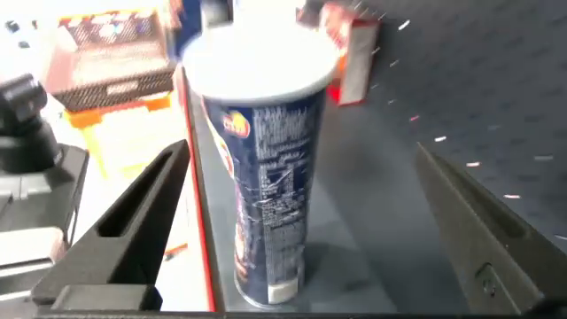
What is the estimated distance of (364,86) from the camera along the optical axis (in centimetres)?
47.0

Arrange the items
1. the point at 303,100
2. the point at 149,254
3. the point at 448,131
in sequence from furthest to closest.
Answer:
the point at 448,131 → the point at 303,100 → the point at 149,254

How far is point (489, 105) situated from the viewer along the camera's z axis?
27.6 cm

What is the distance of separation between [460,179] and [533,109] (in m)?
0.219

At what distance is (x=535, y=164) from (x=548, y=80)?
7.2cm

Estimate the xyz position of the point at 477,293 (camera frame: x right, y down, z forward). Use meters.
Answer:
(0.056, 0.038, 0.081)

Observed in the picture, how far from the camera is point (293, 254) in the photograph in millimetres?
212

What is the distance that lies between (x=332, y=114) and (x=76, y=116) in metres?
0.664

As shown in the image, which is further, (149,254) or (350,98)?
(350,98)

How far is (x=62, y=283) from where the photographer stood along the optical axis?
63 millimetres

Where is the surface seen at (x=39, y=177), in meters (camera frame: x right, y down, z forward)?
(-0.393, 0.030, 0.467)

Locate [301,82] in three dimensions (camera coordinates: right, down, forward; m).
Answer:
(0.009, -0.034, 0.128)

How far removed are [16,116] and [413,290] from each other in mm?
555

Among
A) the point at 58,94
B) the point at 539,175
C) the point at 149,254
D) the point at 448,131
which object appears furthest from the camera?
the point at 58,94

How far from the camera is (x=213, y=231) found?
31.4 cm

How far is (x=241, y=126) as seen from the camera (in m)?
0.135

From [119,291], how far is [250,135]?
0.088 m

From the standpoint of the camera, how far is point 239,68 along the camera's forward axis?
5.30 inches

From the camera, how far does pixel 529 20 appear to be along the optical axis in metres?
0.232

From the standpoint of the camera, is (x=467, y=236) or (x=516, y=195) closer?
(x=467, y=236)

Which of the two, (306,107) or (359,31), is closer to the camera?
(306,107)

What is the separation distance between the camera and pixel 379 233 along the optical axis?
12.30 inches

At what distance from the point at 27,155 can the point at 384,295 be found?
0.541 metres
